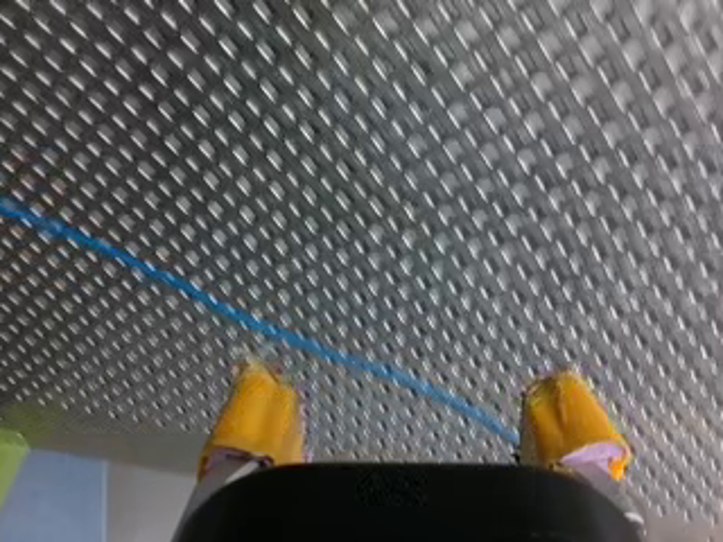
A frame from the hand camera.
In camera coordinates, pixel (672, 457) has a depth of 18.6 in.
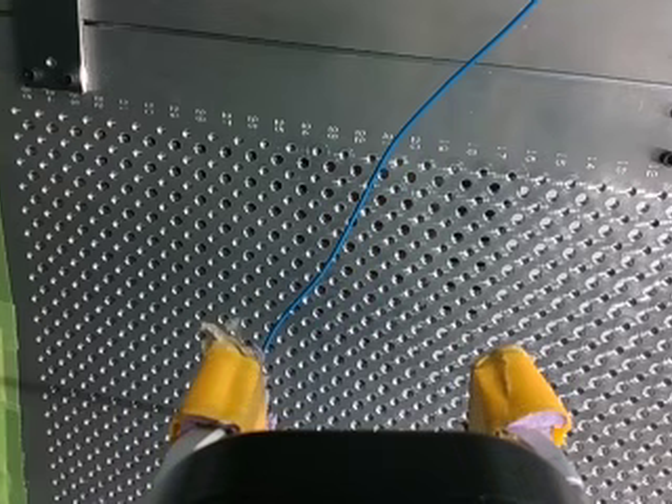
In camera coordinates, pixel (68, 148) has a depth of 19.8 in.
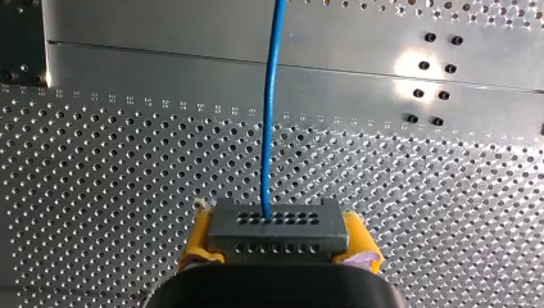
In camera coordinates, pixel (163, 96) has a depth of 17.4 in.
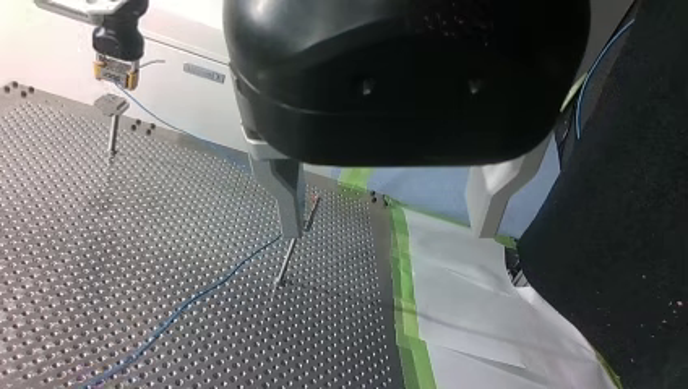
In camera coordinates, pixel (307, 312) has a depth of 29.2 in.
